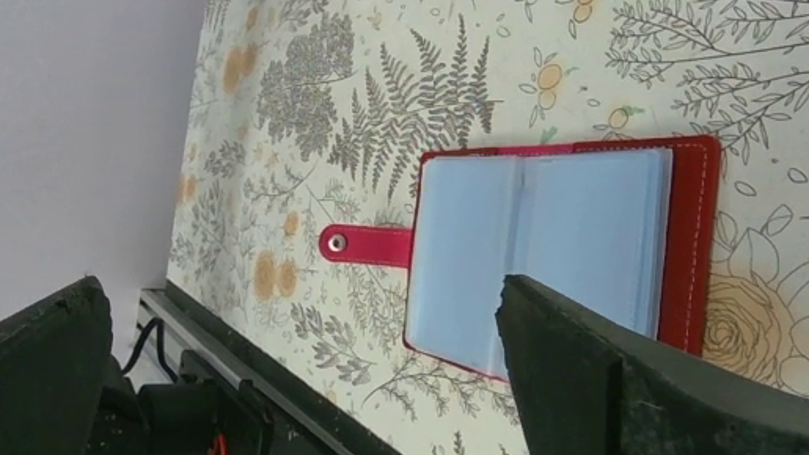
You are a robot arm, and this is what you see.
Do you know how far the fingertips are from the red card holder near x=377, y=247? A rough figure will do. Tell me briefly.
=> It's 23 centimetres.
